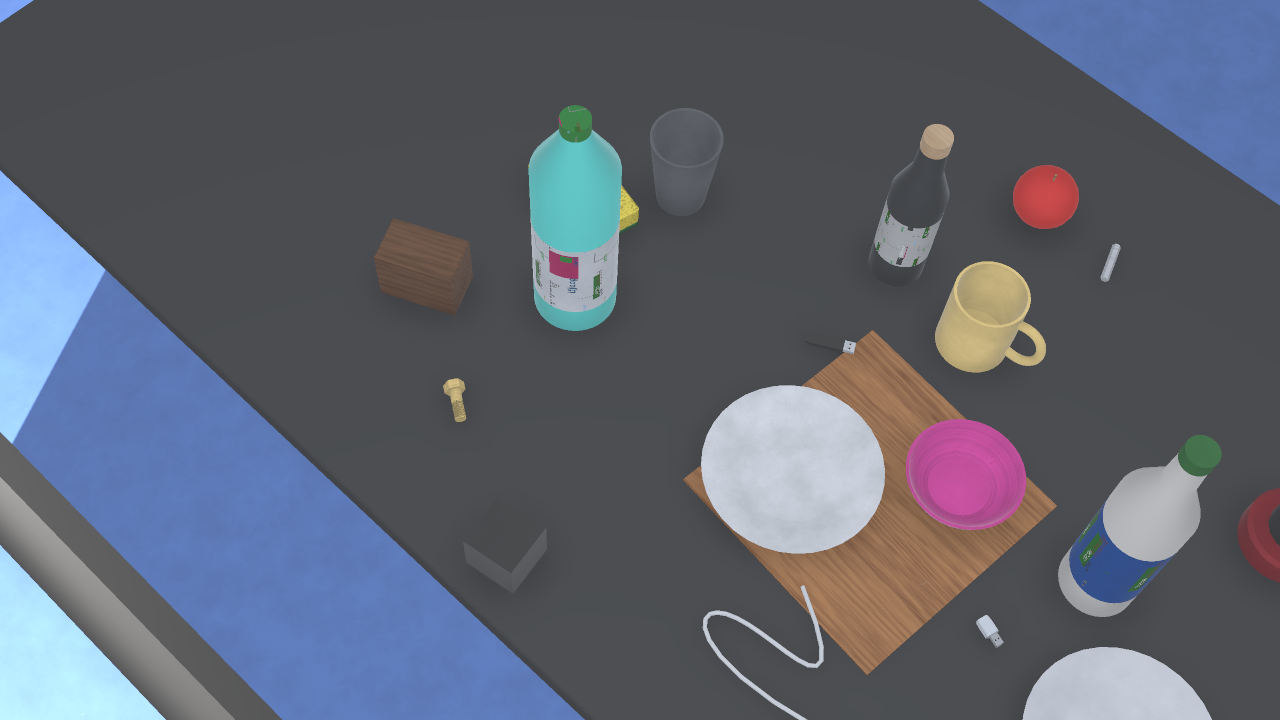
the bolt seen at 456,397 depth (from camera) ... 5.3ft.
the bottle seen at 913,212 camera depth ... 5.2ft.
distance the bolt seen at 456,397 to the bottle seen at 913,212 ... 1.6ft.
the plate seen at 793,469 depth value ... 5.2ft.
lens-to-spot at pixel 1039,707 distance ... 4.9ft.
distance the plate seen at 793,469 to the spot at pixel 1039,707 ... 1.1ft.
